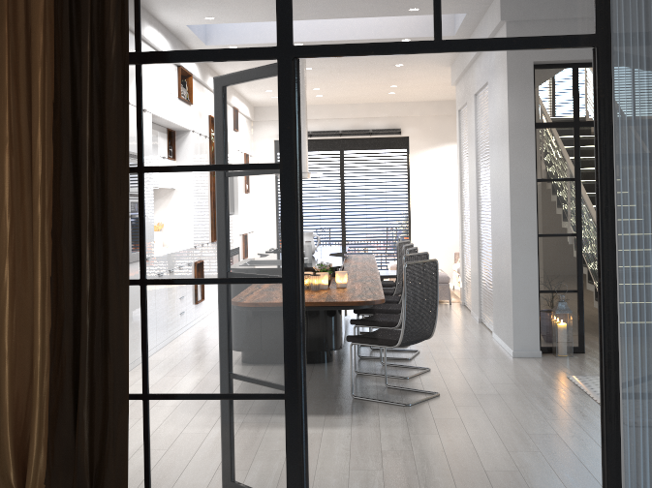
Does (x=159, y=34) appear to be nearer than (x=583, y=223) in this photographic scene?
Yes

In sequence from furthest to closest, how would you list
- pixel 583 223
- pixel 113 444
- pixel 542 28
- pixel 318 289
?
1. pixel 583 223
2. pixel 318 289
3. pixel 542 28
4. pixel 113 444

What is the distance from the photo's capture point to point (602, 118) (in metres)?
3.77

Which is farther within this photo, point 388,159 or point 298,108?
point 388,159

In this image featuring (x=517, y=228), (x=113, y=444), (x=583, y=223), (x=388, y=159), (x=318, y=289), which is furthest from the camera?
(x=388, y=159)

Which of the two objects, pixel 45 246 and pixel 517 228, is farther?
pixel 517 228

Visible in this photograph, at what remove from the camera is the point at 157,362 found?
391 centimetres

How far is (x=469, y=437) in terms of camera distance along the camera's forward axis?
17.5ft

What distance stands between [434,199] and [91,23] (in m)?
13.1

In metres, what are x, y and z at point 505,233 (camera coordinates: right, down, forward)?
(1.70, -0.10, 8.27)

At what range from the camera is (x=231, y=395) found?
3.90 m

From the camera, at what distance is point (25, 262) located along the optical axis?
3609 mm

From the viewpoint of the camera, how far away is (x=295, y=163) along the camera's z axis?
150 inches

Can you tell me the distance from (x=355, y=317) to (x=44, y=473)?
755 cm

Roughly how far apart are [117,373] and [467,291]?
8614 mm

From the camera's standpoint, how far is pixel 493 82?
870cm

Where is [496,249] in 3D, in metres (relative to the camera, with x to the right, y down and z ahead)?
(1.73, 0.05, 8.84)

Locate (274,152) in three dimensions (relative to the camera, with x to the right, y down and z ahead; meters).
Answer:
(-0.23, -0.41, 3.84)

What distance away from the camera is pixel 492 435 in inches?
212

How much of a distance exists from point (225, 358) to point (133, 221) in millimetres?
753

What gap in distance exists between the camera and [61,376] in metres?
3.60

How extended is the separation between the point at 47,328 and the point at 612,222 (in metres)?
2.47

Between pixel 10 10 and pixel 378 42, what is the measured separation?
1610mm
